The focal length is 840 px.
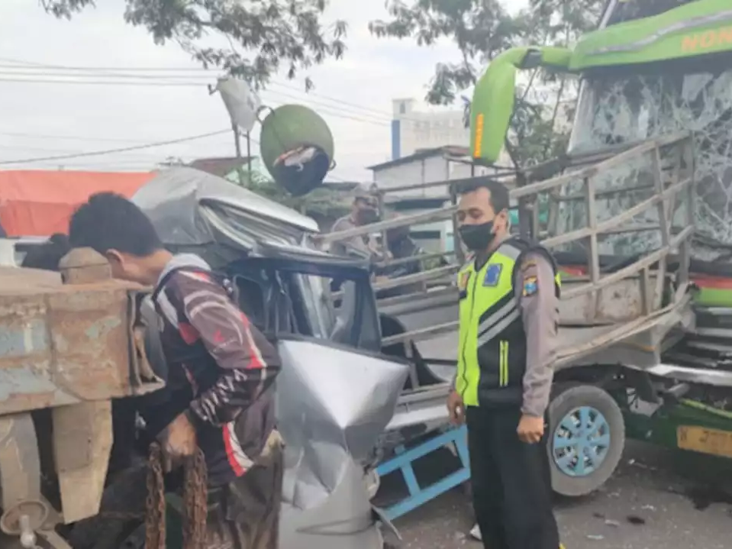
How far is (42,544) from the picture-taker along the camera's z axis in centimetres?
206

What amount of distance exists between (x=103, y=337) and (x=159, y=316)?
79cm

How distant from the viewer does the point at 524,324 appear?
11.2 ft

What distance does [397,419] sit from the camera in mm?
4326

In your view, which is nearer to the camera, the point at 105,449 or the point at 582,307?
the point at 105,449

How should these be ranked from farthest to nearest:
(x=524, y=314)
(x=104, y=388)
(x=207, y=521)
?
(x=524, y=314)
(x=207, y=521)
(x=104, y=388)

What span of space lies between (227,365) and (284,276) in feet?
5.53

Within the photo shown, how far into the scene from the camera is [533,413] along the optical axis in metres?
3.31

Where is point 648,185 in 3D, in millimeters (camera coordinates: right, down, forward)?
(1796, -568, 5408)

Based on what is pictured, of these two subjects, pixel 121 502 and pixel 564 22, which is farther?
pixel 564 22

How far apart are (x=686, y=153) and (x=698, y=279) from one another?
78 centimetres

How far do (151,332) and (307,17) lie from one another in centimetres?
829

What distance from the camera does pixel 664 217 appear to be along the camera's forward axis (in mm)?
5087

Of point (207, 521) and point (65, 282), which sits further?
point (207, 521)

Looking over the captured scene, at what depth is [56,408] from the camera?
76.5 inches

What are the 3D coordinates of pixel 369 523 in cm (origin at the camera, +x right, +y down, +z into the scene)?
(2, 112, 379)

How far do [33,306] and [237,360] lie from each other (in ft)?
2.61

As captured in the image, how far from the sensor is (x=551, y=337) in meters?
3.35

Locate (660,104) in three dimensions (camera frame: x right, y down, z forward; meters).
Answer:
(1.91, -1.10, 5.53)

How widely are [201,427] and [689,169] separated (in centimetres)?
387

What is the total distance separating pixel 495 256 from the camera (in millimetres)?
3531

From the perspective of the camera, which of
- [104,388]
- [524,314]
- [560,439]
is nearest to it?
[104,388]

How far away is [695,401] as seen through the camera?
4926mm
